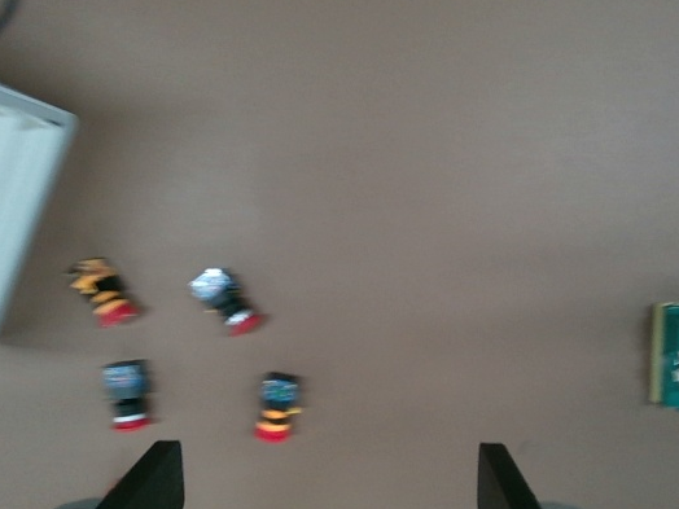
distance camera to the spot at pixel (594, 298) - 0.581 meters
the spot at pixel (629, 377) camera depth - 0.587 meters
camera depth of the spot at pixel (237, 451) - 0.607 meters
lens-to-spot at pixel (401, 198) distance - 0.579 meters
distance camera to the spot at pixel (573, 474) - 0.597 meters
